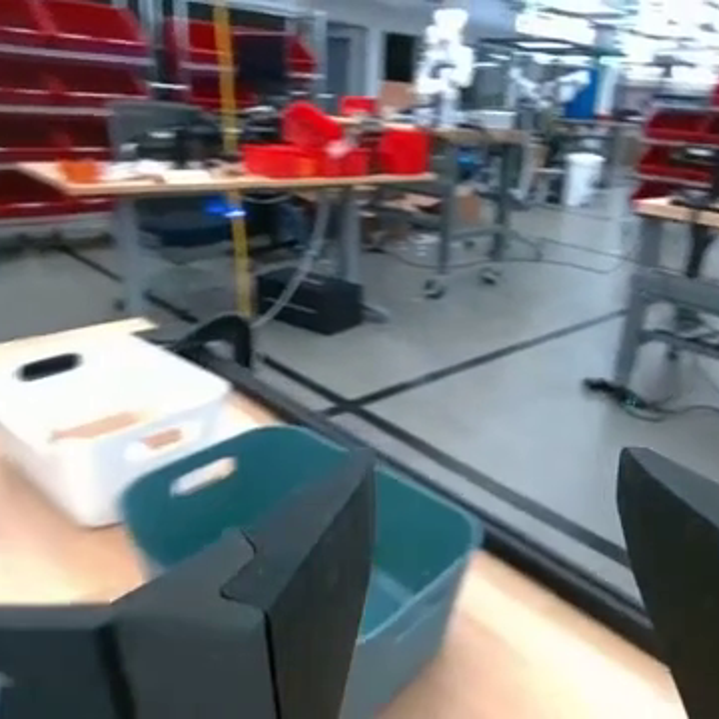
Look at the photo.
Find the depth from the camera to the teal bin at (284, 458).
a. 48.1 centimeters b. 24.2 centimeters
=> a
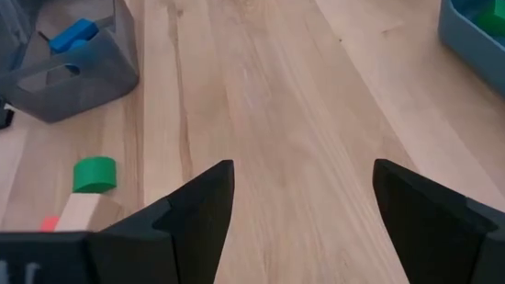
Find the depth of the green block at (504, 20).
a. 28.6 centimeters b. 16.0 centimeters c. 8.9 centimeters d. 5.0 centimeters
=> a
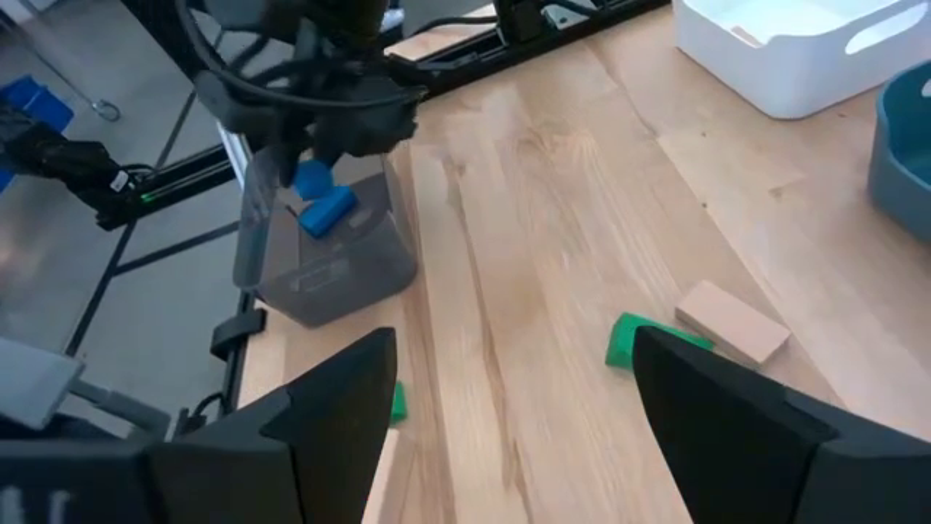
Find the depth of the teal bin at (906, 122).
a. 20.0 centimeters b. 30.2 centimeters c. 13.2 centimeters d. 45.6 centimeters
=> b
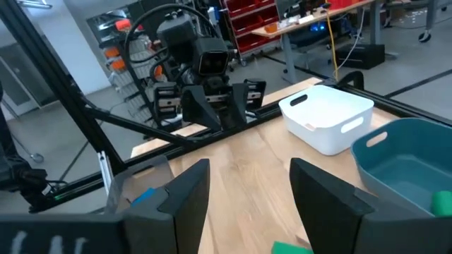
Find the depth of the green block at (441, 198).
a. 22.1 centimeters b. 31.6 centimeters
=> b
